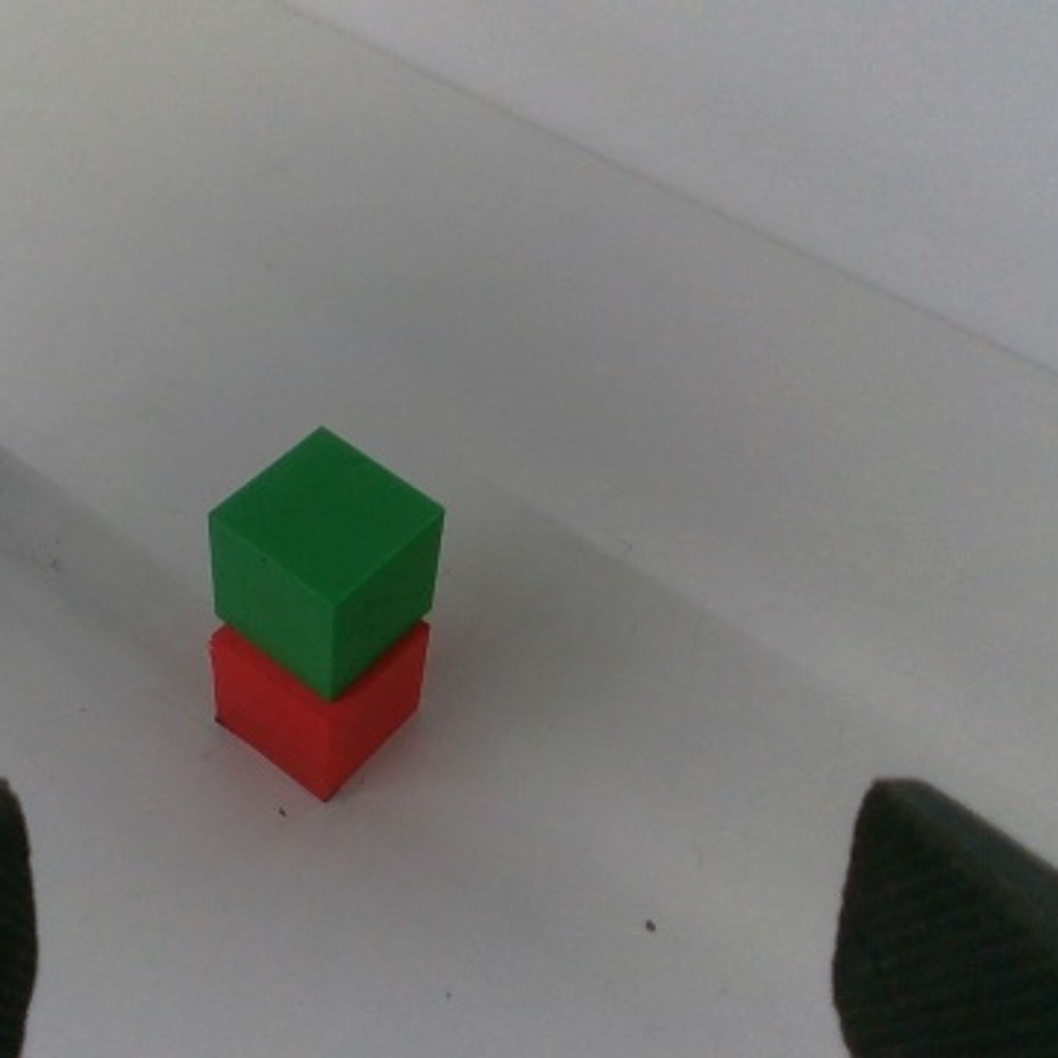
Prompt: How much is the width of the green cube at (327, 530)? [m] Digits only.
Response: 0.07

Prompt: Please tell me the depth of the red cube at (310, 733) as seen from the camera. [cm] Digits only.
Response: 41

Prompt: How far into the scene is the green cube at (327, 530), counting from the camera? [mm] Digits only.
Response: 370

